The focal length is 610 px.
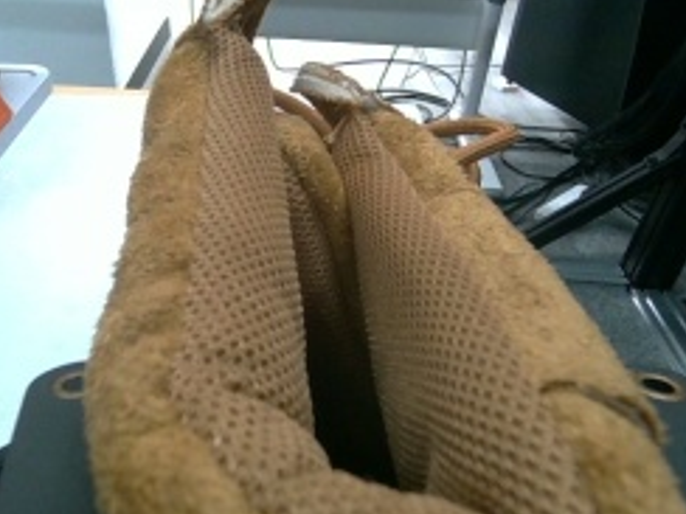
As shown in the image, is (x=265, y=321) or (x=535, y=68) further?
(x=535, y=68)

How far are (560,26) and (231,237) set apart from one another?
1.756 metres

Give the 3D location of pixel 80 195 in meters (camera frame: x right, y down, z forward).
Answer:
(-0.136, -0.032, 0.303)

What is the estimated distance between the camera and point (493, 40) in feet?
5.331

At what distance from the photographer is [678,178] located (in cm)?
114.9

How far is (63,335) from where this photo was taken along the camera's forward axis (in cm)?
22.8

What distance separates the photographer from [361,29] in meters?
1.642

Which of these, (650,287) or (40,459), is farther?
(650,287)

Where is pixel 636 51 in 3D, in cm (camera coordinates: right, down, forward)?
(59.9, -42.4, 131.7)

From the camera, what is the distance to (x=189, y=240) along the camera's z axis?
0.218ft

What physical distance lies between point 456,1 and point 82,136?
1.456 metres

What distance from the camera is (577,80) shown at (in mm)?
1571

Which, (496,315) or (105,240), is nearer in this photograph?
(496,315)

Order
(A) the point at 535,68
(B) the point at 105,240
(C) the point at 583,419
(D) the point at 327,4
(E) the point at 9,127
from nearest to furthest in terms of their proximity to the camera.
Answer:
1. (C) the point at 583,419
2. (B) the point at 105,240
3. (E) the point at 9,127
4. (D) the point at 327,4
5. (A) the point at 535,68

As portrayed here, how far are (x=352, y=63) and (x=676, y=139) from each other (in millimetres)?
1250

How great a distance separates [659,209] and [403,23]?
2.664 ft

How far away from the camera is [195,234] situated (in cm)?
6.7

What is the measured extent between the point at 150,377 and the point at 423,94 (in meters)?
1.989

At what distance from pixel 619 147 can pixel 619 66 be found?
0.588ft

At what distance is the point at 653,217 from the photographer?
1208 mm

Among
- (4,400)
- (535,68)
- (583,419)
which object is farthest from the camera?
(535,68)

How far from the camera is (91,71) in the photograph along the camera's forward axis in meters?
1.638

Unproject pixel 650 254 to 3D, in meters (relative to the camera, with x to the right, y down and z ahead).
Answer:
(0.580, -0.007, 1.231)
